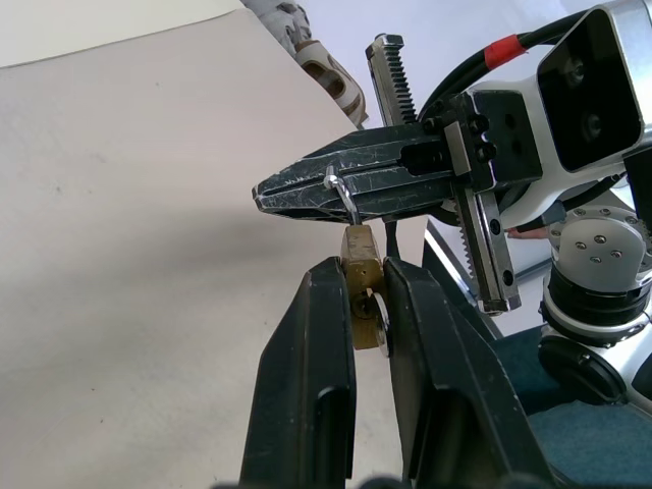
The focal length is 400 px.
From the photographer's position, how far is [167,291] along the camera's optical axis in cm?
24.3

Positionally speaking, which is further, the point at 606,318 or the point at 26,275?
the point at 606,318

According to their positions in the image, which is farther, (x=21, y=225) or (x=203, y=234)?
(x=203, y=234)

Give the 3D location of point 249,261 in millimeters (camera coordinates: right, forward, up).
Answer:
(-58, 305, -11)

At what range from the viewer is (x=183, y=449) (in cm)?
20.3

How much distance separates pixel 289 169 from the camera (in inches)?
5.04

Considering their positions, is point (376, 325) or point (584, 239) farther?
point (584, 239)

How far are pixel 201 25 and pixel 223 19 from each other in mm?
60

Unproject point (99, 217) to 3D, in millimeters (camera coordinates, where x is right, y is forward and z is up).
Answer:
(-134, 235, 17)

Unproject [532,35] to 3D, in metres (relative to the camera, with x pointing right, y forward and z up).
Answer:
(0.076, 0.145, 0.078)

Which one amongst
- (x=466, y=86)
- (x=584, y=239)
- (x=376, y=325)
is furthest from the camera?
(x=584, y=239)

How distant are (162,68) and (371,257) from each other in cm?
33.3

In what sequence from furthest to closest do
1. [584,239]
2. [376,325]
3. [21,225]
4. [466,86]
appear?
[584,239], [21,225], [466,86], [376,325]

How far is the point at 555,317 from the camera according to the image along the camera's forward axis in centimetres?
29.7

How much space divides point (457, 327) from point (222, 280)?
0.229 metres

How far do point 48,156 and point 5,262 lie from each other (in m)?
0.075

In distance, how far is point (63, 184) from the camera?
0.229 metres

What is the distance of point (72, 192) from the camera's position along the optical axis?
0.758 ft

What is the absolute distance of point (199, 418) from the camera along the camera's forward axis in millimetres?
217

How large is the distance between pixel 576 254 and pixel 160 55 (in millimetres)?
369

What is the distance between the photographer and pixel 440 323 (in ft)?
0.232

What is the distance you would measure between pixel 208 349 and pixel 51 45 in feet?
0.769

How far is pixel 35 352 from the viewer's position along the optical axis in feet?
0.586
